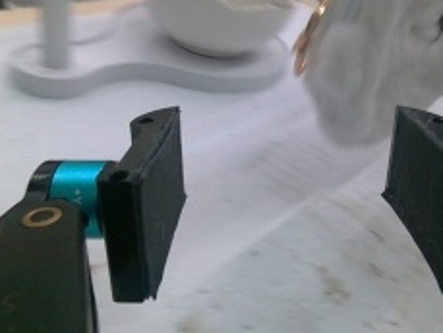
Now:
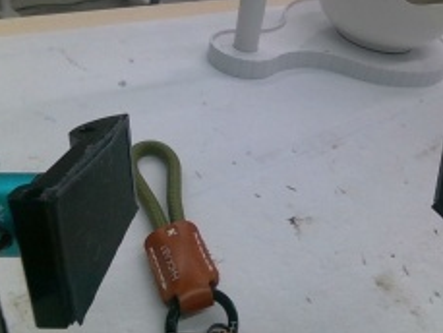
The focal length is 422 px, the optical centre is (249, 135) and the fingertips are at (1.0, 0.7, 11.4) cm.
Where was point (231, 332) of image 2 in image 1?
out of view
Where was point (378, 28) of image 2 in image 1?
[205, 33]
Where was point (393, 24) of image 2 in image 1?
[222, 28]
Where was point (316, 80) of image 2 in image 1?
[142, 93]
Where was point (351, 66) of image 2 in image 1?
[181, 76]
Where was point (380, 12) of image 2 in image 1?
[204, 17]
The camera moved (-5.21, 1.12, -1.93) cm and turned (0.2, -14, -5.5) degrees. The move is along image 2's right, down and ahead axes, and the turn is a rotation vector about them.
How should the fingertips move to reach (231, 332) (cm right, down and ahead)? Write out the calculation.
In image 1: out of view, so can't triangulate
Depth ≈ 15.6 cm
Right of the camera = (x − centre x) × depth ÷ focal length = (231 − 249) × 15.6 ÷ 422 = -0.7 cm
Down from the camera = (y − centre y) × depth ÷ focal length = (332 − 135) × 15.6 ÷ 422 = 7.3 cm
Offset = (right, down, depth) − fingertips = (-0.7, 7.3, 15.6) − (1.0, 0.7, 11.4) = (-1.7, 6.6, 4.2) cm
Between the fingers? no
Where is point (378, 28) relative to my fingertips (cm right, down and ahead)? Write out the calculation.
In image 1: (205, 33)
Lens distortion: small
Corrected for the turn = (205, 33) rotated by (-0.2, 14, 5.5) degrees = (319, 35)
Parallax in x = 319 − 378 = -59 px
Pixels from centre = 319 − 249 = 70 px
Depth = (focal length × move right − pixels from centre × move ahead) ÷ parallax = (422 × (-5.21) − 70 × (-1.93)) ÷ (-59) = (-2198.62 − (-135.1)) ÷ (-59) = -2063.52 ÷ (-59) = 35.0 cm
Right of the camera ≈ 10.7 cm
Down from the camera ≈ -9.0 cm
Offset = (right, down, depth) − fingertips = (10.7, -9.0, 35.0) − (1.0, 0.7, 11.4) = (9.7, -9.7, 23.6) cm
Between the fingers? no
